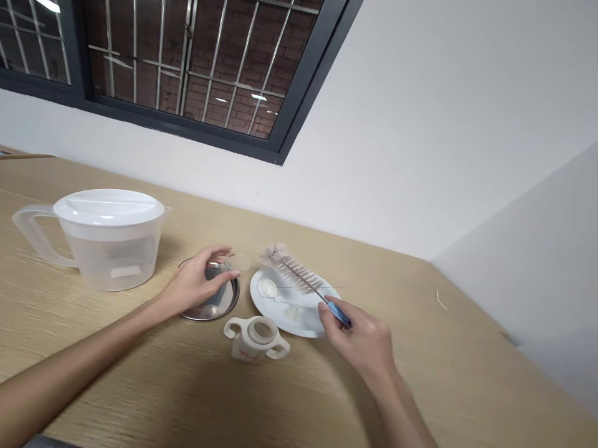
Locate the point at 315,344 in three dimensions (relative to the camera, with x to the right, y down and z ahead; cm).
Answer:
(2.7, 28.9, 36.9)

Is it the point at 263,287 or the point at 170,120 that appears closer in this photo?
the point at 263,287

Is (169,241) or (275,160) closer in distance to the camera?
(169,241)

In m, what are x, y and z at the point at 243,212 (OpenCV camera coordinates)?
(-0.227, -0.062, 0.756)

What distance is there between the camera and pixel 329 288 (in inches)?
18.42

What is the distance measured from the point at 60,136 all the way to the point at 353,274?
1.801 metres

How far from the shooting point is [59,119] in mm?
828

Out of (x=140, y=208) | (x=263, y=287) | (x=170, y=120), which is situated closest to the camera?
(x=140, y=208)

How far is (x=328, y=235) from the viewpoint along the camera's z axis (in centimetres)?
79.9

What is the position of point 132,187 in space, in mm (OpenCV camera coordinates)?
(-745, -222, 727)

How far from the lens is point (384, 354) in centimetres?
28.6

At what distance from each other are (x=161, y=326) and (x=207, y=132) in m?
0.825

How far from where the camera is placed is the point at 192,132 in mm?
682

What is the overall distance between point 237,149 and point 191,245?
52.3 cm

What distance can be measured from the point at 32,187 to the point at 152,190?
0.570m

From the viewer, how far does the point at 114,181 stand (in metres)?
0.702

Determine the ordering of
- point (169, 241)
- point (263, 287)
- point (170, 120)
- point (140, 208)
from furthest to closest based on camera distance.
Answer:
point (170, 120) > point (169, 241) > point (263, 287) > point (140, 208)

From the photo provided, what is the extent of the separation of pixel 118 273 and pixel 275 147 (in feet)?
2.394

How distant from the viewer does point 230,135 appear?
28.08 inches

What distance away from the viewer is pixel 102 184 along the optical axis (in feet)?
2.283

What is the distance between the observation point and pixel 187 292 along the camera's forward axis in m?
0.239

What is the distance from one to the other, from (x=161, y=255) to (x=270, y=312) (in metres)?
0.314
